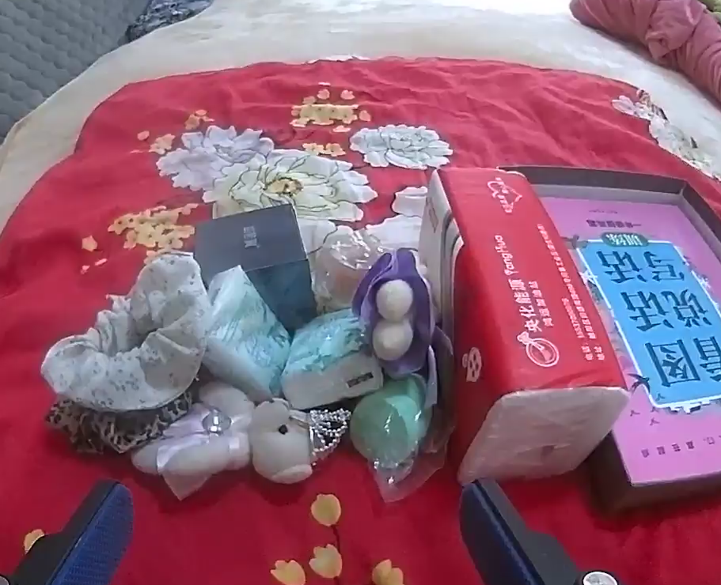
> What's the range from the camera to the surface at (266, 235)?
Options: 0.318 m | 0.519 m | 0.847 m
0.318 m
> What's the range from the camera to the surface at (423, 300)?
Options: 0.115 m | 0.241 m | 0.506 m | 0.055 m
0.241 m
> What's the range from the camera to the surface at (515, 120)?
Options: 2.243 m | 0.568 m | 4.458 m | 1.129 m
0.568 m
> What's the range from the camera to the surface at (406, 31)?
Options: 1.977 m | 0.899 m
0.899 m
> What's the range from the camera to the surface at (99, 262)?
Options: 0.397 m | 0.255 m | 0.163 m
0.397 m
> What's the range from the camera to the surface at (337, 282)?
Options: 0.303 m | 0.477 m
0.303 m
